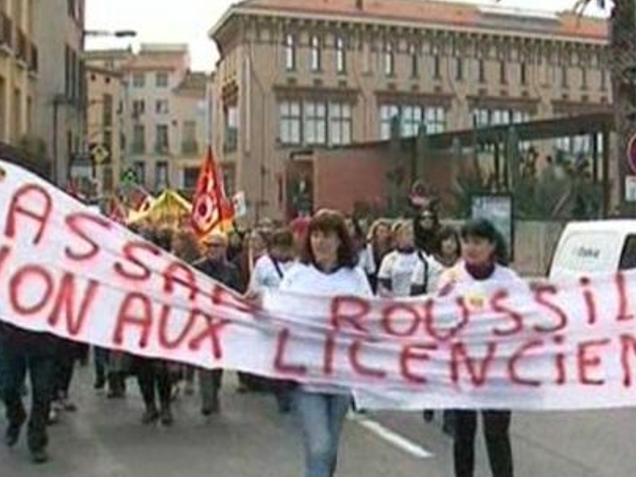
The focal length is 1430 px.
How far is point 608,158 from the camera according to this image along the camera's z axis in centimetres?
3656

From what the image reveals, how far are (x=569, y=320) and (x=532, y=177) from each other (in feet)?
103

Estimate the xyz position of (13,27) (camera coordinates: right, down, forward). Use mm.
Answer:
(-8472, -5868, 40005)

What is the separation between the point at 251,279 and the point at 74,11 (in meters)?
45.7

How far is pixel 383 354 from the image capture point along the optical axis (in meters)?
7.77

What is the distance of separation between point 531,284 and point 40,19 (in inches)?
1786

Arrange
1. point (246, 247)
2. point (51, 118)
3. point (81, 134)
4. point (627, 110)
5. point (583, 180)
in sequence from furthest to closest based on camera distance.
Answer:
point (81, 134), point (51, 118), point (583, 180), point (627, 110), point (246, 247)

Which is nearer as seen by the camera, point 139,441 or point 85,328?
point 85,328

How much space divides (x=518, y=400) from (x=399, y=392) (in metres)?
0.64

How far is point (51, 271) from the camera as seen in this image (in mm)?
7516

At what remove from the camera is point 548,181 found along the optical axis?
37732 mm

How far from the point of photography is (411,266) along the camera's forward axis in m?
13.2

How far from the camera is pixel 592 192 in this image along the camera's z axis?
118ft

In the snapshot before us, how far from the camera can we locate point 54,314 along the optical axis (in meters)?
7.53

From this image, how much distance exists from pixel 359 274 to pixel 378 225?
361 inches

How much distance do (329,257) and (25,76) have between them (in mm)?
36063

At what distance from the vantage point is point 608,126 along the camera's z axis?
121 feet

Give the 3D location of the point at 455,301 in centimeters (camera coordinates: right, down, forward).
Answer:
(75, 34, 783)

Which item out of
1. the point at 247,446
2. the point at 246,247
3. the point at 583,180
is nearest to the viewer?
the point at 247,446

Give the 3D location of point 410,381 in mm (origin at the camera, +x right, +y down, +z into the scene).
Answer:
(498, 774, 7746)

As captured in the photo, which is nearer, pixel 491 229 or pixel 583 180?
pixel 491 229

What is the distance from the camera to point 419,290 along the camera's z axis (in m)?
12.8

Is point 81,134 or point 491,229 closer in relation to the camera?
point 491,229
